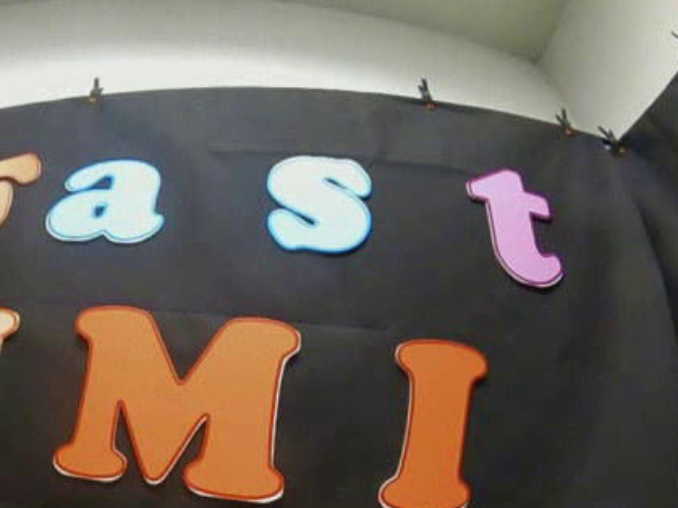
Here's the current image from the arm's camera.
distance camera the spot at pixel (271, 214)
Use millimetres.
974 millimetres
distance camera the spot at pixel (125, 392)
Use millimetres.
689 millimetres
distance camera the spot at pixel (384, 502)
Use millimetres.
657 millimetres
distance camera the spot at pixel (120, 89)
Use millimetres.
1385 millimetres
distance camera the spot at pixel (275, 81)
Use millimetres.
1487 millimetres
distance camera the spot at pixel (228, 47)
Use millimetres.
1601 millimetres
